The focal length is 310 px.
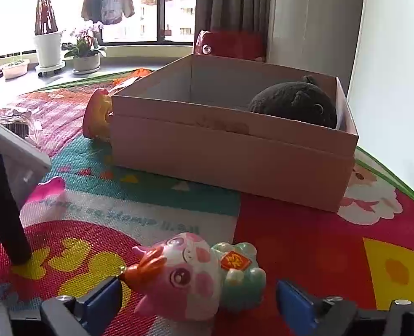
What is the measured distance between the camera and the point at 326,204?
233 mm

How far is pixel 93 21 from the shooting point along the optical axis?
2.983 m

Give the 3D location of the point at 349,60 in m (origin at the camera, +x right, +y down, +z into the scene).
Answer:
(0.466, -0.368, 0.926)

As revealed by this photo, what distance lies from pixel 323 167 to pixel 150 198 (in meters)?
0.135

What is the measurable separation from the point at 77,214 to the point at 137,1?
3.272 metres

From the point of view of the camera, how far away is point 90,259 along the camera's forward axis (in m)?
0.185

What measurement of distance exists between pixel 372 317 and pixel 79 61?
121.78 inches

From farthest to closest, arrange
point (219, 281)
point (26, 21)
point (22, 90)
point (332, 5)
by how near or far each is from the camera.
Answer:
point (26, 21) > point (22, 90) > point (332, 5) > point (219, 281)

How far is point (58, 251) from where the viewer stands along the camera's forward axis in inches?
7.43

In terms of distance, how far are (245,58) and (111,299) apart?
3.511 ft

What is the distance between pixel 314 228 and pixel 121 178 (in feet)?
0.537

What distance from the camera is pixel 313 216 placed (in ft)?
0.756

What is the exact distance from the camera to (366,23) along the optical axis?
2.028 ft

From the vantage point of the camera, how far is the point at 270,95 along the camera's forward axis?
29.1 cm

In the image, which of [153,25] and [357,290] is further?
[153,25]

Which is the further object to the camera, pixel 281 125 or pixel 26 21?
pixel 26 21

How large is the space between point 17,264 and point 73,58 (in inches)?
118.88

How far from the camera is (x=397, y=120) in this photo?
0.485 m

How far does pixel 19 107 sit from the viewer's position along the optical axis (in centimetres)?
41.6

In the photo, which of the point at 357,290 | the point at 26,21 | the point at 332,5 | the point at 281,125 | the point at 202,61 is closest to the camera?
the point at 357,290

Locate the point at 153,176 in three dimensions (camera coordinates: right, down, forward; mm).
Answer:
(-46, 6, 271)

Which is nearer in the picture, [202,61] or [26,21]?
[202,61]

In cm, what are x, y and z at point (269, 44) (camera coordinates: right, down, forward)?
(21.9, -44.0, 104.0)
